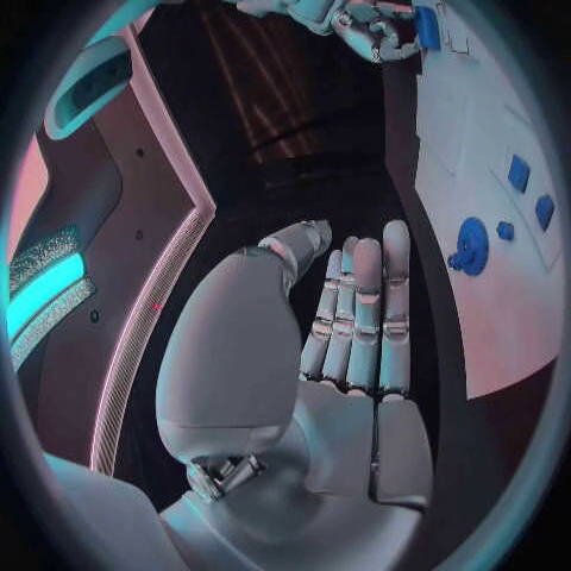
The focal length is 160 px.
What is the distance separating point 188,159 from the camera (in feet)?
3.600

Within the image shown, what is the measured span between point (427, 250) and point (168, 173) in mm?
1598

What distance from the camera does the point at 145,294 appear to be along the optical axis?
3.067 feet

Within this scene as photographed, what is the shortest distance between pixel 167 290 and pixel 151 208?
54.9cm

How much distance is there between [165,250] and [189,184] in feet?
1.672

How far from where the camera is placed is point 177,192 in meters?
1.091

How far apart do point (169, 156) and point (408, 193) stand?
156.1 centimetres

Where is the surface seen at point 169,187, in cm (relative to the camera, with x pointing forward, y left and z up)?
(101.4, 96.3, 63.2)

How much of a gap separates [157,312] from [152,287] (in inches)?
6.56

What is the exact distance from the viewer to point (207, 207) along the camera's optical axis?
1.390 m

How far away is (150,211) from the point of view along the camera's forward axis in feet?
3.018

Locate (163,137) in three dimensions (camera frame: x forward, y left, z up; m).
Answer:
(0.842, 0.985, 0.936)

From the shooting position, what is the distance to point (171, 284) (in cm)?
115.1

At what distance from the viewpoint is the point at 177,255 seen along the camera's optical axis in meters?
1.185

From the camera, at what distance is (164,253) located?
3.568ft

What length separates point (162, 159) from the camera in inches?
35.25

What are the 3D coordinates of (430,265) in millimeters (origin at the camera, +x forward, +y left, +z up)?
(252, -299, 29)

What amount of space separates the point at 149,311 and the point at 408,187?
158.7 centimetres
